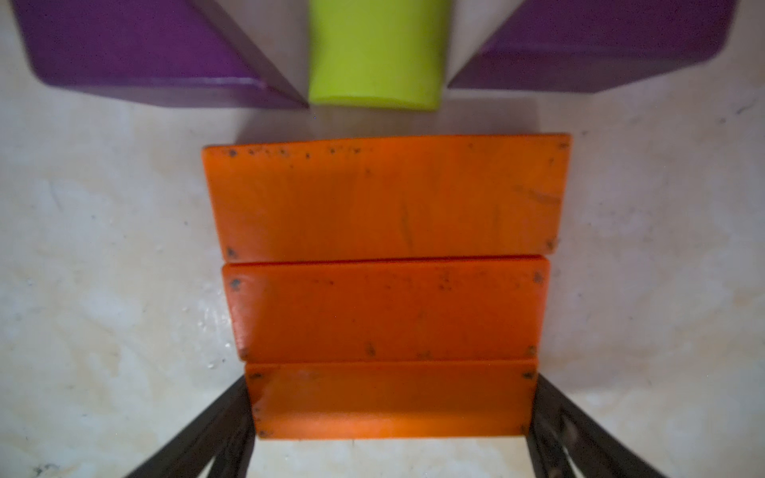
What is the depth value of the narrowest orange bar at [389, 399], in cm?
8.3 centimetres
What is the depth value of the widest orange bar at [385, 198], in cm?
6.7 centimetres
What is the depth value of the lime-green stub, in cm?
5.9 centimetres
